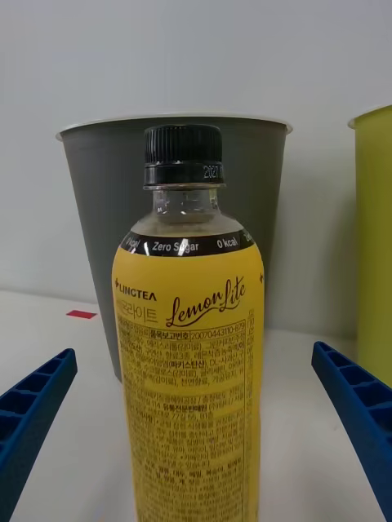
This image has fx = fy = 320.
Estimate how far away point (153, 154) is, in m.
0.11
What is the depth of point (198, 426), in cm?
11.9
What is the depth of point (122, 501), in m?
0.19
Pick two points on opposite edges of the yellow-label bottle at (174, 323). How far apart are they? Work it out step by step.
True size ≈ 5.7 cm
Edge pixels: (117, 323), (262, 323)
Apparent size = 262 - 117 = 145 px
